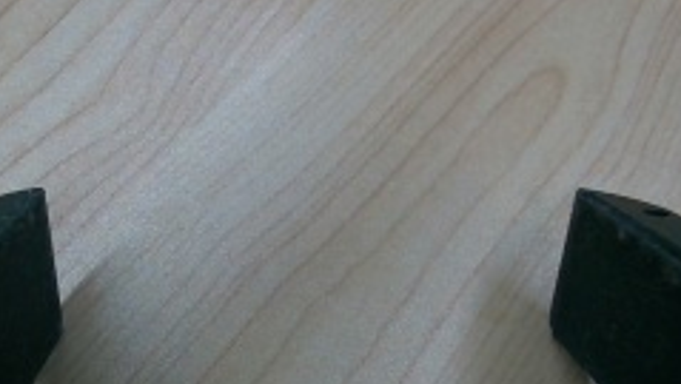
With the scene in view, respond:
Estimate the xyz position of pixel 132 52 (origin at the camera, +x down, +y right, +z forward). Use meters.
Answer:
(-0.028, -0.041, 0.120)

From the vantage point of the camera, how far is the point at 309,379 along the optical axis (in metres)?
0.094

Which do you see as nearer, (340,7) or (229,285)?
(229,285)

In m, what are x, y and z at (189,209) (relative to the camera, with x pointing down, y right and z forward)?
(0.003, -0.026, 0.106)

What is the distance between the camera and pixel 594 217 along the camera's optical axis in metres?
0.083

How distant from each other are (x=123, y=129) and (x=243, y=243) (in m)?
0.032

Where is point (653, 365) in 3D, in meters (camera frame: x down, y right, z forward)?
(0.019, 0.034, 0.071)

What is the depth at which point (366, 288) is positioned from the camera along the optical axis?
0.103 m

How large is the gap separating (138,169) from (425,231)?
52 millimetres

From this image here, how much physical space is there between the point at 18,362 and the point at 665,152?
11.5 cm

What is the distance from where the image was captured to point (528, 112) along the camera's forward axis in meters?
0.124

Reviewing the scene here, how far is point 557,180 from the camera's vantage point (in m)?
0.117

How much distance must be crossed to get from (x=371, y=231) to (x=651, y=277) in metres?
0.046

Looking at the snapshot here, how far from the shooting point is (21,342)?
0.069 metres

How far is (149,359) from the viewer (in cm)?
9.2

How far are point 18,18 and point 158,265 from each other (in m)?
0.063

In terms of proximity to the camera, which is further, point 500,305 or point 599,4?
point 599,4

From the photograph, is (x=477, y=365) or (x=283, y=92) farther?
(x=283, y=92)

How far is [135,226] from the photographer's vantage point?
10.3 centimetres

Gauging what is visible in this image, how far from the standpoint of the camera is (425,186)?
113 millimetres

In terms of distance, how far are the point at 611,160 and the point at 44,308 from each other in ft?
0.330
